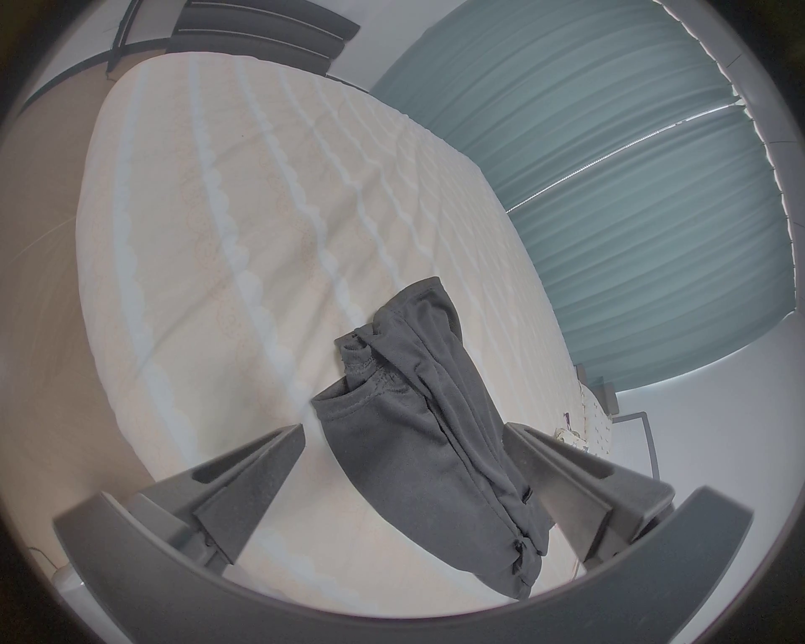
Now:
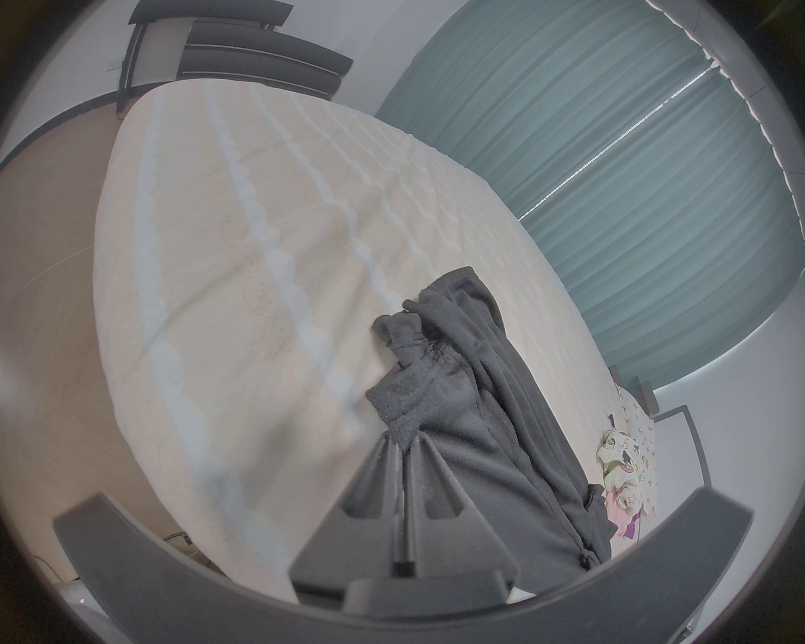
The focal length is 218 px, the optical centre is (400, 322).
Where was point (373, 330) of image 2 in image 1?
[333, 344]
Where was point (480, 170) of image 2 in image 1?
[476, 155]
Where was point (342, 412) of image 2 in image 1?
[301, 416]
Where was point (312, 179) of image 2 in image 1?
[287, 182]
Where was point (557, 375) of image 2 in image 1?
[512, 377]
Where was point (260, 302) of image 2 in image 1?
[233, 325]
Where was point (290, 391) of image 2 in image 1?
[259, 402]
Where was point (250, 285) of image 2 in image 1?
[223, 309]
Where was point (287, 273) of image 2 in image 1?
[256, 295]
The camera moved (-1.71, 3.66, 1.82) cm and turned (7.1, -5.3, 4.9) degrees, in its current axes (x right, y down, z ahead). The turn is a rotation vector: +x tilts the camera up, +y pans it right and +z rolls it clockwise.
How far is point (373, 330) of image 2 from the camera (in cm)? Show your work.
Match in image 1: (333, 344)
Lens distortion: small
Corrected for the turn = (333, 344) rotated by (-7.1, 5.3, -4.9) degrees = (357, 376)
Shift in y = 376 - 330 = 46 px
Pixels from centre = 376 - 322 = 54 px
Depth = (focal length · move down - pixels from centre · move ahead) / shift = (218 · 3.66 - 54 · 1.82) / 46 = (797.88 - 98.28) / 46 = 699.6 / 46 = 15.2 cm
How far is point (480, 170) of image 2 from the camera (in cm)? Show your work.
Match in image 1: (476, 155)
Lens distortion: too large to triangulate
Depth ≈ 135.2 cm
